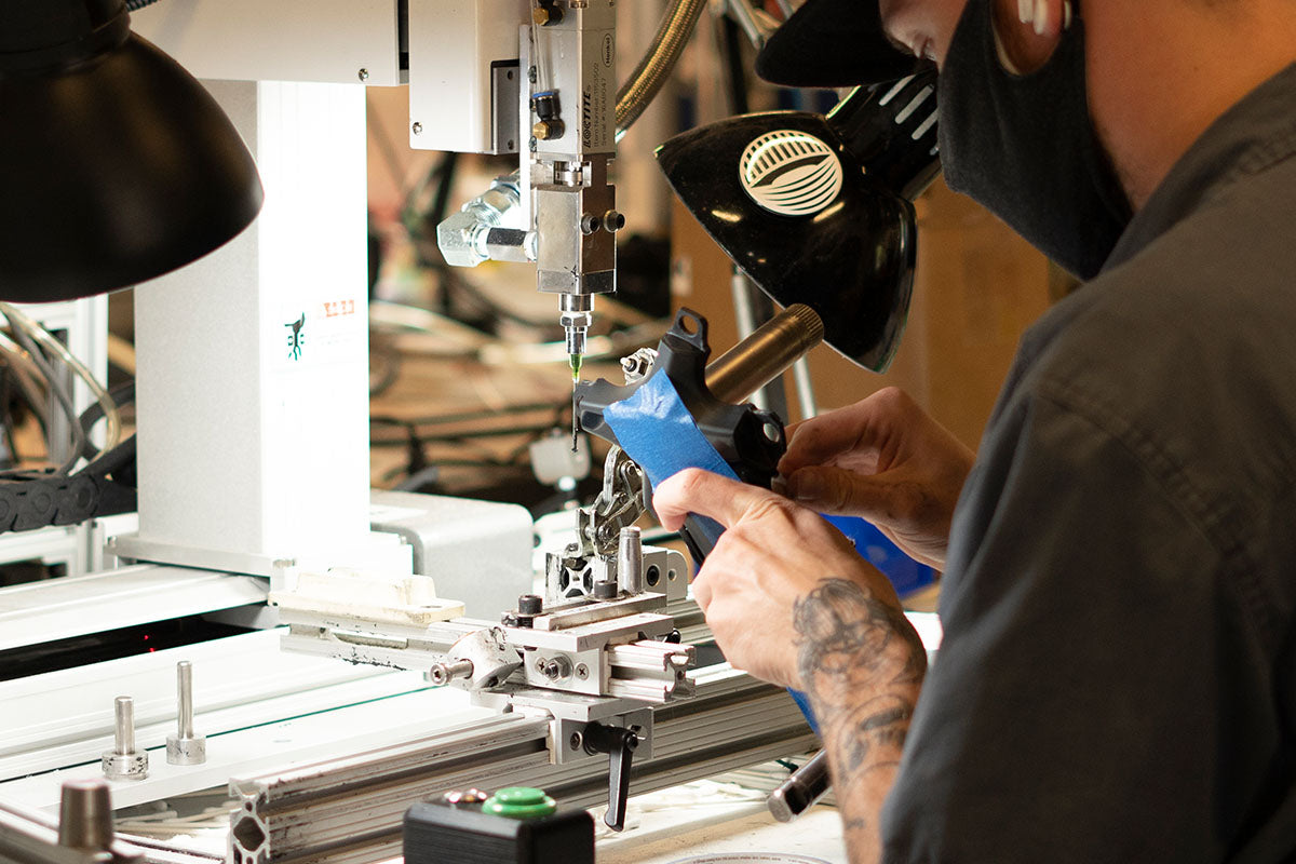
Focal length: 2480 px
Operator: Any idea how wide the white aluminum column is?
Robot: 0.16 m
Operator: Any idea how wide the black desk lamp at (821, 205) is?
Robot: 0.15 m
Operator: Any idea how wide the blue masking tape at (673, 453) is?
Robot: 0.04 m
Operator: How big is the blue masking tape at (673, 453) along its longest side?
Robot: 0.21 m
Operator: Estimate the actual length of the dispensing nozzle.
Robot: 0.05 m
